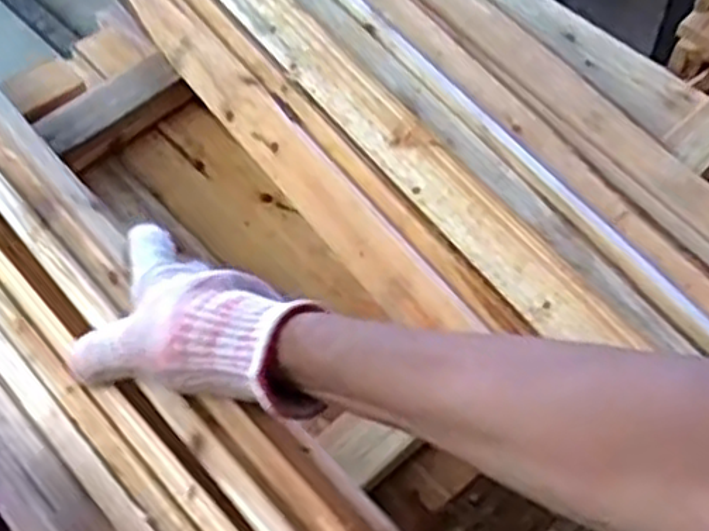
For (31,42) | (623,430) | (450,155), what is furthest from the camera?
(31,42)

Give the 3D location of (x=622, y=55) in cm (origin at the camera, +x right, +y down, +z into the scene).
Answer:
(23.6, -18.5, 78.0)

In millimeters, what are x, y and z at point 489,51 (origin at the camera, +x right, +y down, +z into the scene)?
(109, -173, 715)

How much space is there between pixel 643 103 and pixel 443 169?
0.269 meters

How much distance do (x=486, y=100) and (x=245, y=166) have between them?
0.196m

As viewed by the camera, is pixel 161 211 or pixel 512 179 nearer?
pixel 512 179

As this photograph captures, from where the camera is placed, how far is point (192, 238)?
670 millimetres

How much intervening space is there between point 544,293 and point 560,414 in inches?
7.27

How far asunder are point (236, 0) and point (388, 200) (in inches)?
9.14

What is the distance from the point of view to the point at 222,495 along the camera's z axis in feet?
1.507

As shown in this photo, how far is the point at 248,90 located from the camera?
66.8 centimetres

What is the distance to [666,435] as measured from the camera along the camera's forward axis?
0.342 metres

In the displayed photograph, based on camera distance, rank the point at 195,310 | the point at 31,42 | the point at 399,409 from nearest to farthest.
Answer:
1. the point at 399,409
2. the point at 195,310
3. the point at 31,42

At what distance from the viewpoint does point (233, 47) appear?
0.694 m

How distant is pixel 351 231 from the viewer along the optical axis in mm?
606

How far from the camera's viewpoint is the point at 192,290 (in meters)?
0.464

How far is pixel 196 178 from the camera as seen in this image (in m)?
0.706

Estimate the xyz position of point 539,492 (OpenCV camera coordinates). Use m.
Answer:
(0.077, 0.095, 0.376)

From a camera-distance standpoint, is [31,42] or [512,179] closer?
[512,179]

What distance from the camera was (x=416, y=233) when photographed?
589mm

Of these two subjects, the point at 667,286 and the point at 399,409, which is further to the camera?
the point at 667,286

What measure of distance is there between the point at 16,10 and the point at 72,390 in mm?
1919

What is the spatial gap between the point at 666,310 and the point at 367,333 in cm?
23.7
